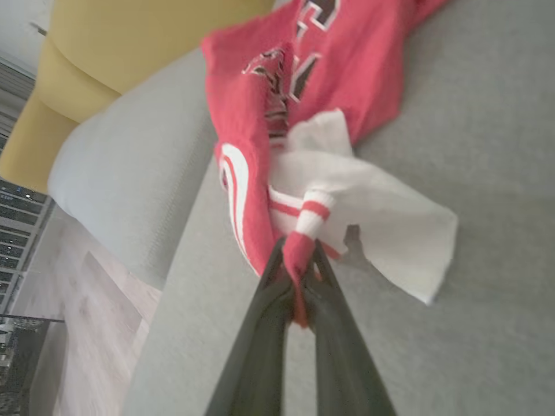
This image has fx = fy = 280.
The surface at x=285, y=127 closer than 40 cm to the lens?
yes
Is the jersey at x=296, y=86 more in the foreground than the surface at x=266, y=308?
no
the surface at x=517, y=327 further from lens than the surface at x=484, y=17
no
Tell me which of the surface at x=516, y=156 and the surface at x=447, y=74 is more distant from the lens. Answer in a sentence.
The surface at x=447, y=74 is more distant.
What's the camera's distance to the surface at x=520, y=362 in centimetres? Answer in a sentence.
I'd say 10.5 cm.
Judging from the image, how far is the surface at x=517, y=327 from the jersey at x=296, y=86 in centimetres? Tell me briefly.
Close to 20.0 cm.
